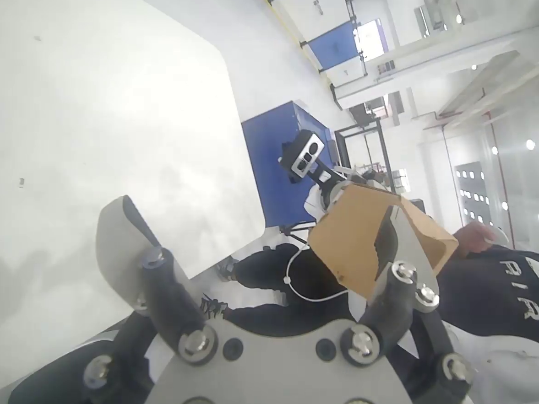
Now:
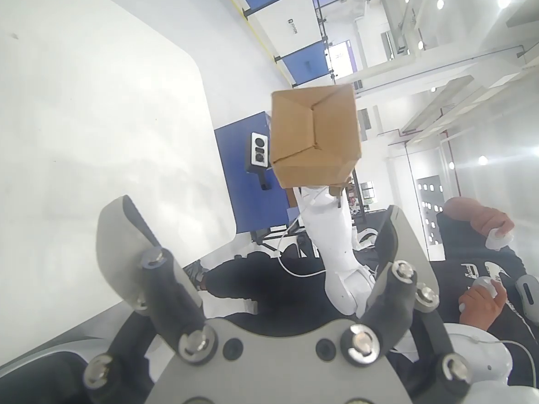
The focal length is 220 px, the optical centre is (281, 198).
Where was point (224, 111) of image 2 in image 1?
[250, 104]
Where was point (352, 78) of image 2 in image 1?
[383, 59]
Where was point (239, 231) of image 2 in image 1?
[268, 225]
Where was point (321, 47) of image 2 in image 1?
[349, 28]
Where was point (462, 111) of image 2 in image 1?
[507, 90]
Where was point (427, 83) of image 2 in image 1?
[467, 61]
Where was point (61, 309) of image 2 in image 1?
[98, 310]
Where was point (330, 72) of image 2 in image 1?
[360, 53]
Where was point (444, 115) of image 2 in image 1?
[487, 95]
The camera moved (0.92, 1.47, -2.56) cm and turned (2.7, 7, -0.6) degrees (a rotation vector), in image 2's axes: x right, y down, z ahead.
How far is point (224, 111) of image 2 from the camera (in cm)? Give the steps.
Same point in image 1: (250, 104)
Lens distortion: small
With the camera's turn undone = (250, 104) rotated by (-2.7, -7, 0.6) degrees = (224, 113)
Disparity in y = 113 − 111 = 2 px, too small to triangulate
Depth by eye ≈ 221.6 cm
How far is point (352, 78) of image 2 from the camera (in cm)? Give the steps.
Same point in image 1: (383, 59)
Lens distortion: small
With the camera's turn undone = (383, 59) rotated by (-2.7, -7, 0.6) degrees = (351, 80)
Disparity in y = 80 − 78 = 2 px, too small to triangulate
Depth by eye ≈ 558.4 cm
